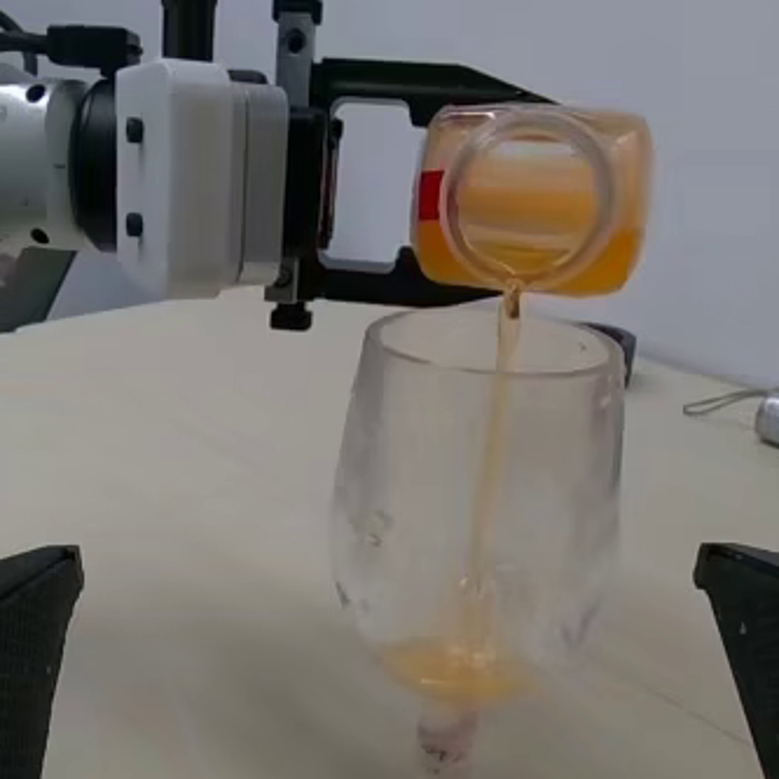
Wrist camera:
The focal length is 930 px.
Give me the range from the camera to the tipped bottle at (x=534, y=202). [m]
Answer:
Approximately 0.200m.
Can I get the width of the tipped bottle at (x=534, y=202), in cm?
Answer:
Somewhere near 5.1cm.
